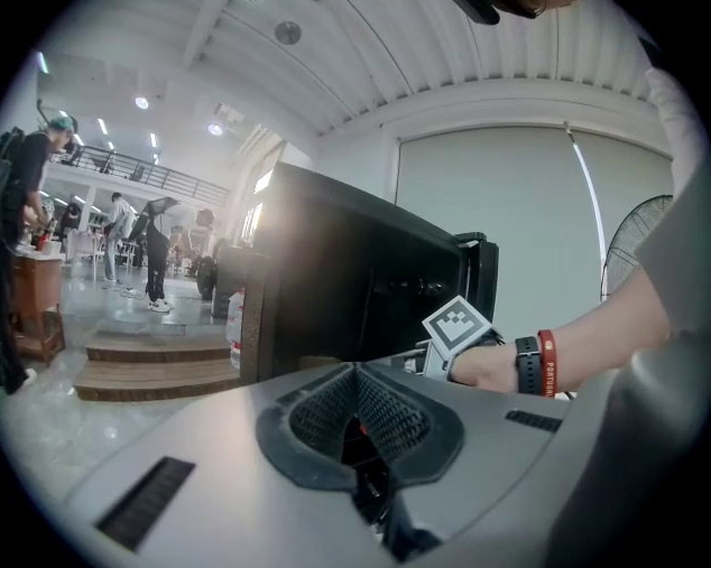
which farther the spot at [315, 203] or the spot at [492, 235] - The spot at [492, 235].
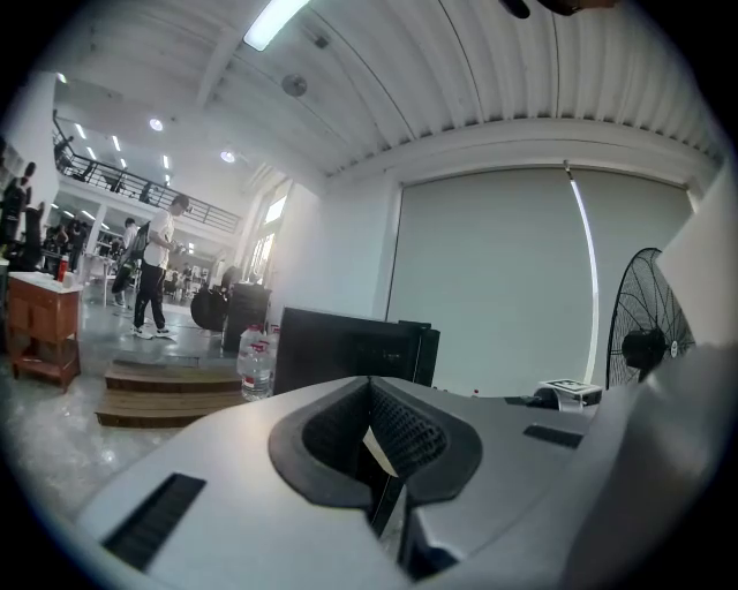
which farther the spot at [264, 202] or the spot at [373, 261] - The spot at [264, 202].
